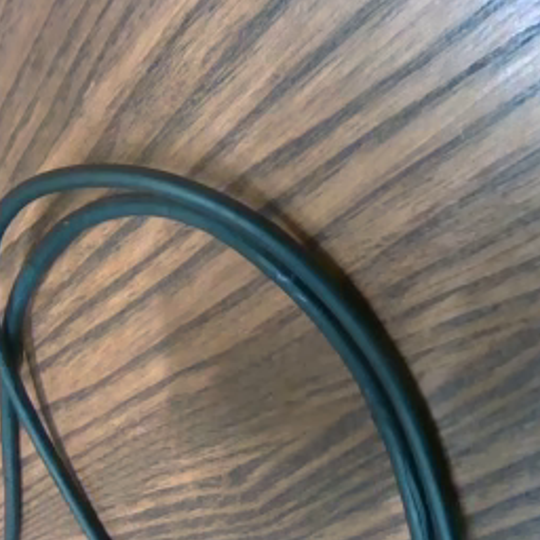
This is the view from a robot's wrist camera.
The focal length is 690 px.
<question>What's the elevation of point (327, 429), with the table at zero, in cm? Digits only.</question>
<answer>0.0</answer>
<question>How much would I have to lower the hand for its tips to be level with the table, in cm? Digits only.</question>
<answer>2.8</answer>
